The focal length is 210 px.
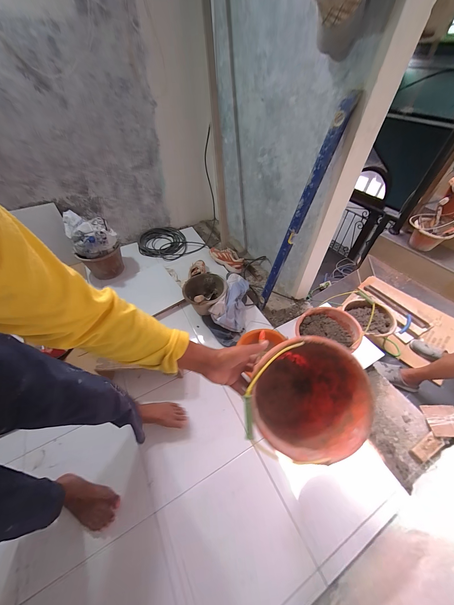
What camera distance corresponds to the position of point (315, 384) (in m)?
0.650

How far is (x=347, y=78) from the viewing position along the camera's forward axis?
0.675 metres

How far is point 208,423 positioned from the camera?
0.906 m

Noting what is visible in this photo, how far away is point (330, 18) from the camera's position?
0.572 meters

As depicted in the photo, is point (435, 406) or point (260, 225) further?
point (260, 225)

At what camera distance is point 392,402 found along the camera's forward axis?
3.290 feet

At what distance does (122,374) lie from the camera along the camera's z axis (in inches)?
39.67

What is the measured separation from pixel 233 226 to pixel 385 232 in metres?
1.341

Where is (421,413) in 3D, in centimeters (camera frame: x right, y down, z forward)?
(90.0, 51.3, 98.1)

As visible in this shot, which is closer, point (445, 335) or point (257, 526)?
point (257, 526)

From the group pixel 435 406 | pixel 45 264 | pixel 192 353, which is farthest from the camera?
pixel 435 406

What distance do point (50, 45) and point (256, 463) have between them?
2.199 metres

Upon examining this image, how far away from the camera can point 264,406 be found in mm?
643

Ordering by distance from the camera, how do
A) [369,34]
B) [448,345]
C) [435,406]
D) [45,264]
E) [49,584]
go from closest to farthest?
[45,264], [369,34], [49,584], [435,406], [448,345]

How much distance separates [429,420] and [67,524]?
4.795 ft

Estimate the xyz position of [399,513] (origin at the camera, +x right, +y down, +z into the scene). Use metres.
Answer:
(0.580, 0.708, 0.711)

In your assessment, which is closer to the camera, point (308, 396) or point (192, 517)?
point (308, 396)

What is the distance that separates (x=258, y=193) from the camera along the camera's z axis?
1279 mm

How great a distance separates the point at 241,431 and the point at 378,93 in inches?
48.76

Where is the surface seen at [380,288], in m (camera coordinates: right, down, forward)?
(1.151, -0.107, 1.587)

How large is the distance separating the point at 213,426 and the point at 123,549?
17.21 inches

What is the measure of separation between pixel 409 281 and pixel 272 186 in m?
1.410

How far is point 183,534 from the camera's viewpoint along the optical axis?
2.290 feet
